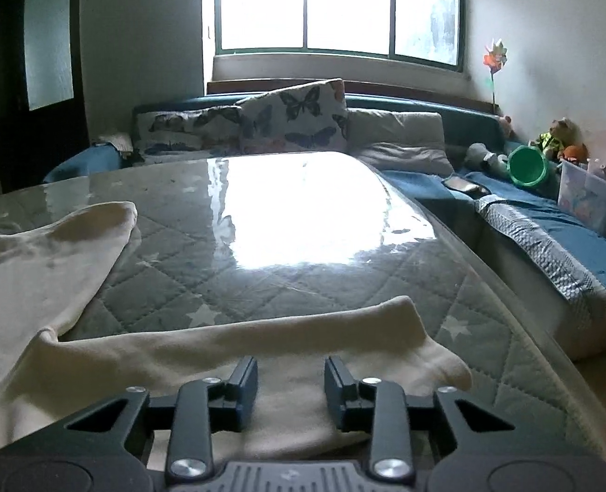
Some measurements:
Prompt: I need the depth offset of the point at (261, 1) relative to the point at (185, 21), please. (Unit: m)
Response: 0.59

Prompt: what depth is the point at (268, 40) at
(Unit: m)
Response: 2.38

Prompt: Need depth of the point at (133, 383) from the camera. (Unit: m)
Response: 0.15

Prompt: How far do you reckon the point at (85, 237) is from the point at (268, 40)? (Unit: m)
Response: 2.65

